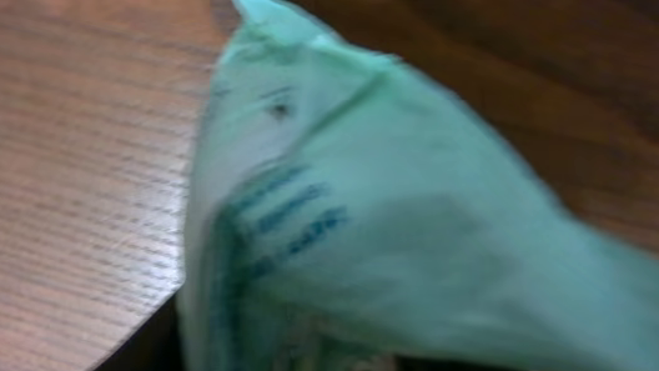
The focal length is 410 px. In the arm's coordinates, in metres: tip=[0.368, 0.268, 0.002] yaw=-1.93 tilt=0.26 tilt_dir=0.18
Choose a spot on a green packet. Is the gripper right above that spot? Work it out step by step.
Green packet: pixel (385, 241)
Spot straight below the gripper: (285, 312)
Error right in the image: about 0.022 m
Error up in the image: about 0.017 m
Image right, in the arm's axes = (cos(yaw), sin(yaw)) = (cos(-1.93), sin(-1.93)) = (-0.352, -0.936)
Image up, in the arm's axes = (-sin(yaw), cos(yaw)) = (0.936, -0.352)
Move = error right * image right + error up * image up = 0.022 * (-0.352, -0.936) + 0.017 * (0.936, -0.352) = (0.008, -0.027) m
Target = tip + move = (0.368, 0.268) + (0.008, -0.027) = (0.376, 0.241) m
Length of the move = sqrt(0.008^2 + (-0.027)^2) = 0.028 m
Lined up (within 0.02 m)? 0.028 >= 0.02, so no
